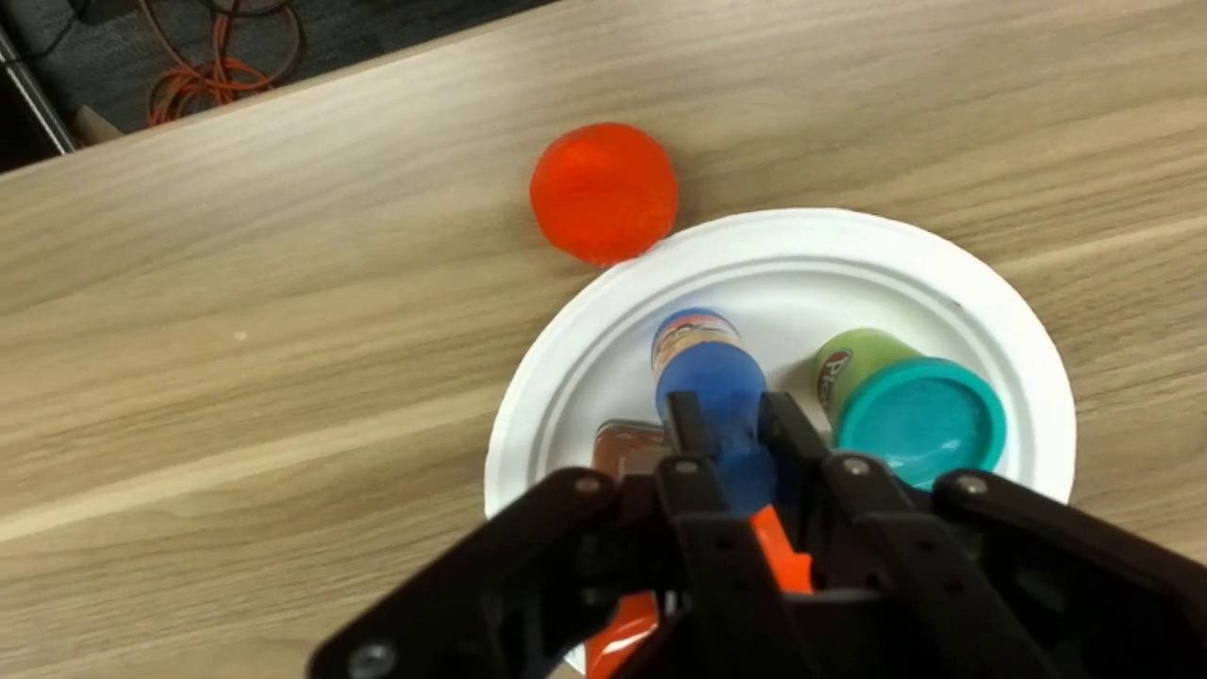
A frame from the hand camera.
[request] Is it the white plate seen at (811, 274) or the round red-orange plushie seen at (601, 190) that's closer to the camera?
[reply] the round red-orange plushie
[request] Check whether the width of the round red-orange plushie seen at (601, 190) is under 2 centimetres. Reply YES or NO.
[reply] NO
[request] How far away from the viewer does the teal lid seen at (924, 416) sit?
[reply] 21.4 centimetres
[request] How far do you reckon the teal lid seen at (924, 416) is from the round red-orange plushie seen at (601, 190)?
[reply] 12.1 centimetres
